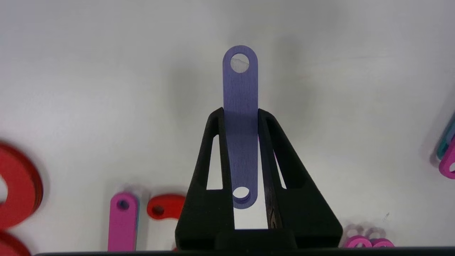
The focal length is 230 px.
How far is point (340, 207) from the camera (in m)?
0.190
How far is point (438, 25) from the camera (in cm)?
16.2
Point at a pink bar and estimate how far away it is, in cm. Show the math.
Location: (123, 201)
Opposite edges: (109, 221), (136, 223)
Apparent size = sqrt((136 - 109)**2 + (223 - 221)**2) = 27 px
Physical size ~ 2.1 cm
Distance from the camera = focal length * physical size / apparent size = 230 * 2.1 / 27 = 17.9 cm
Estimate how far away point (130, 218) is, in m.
0.177
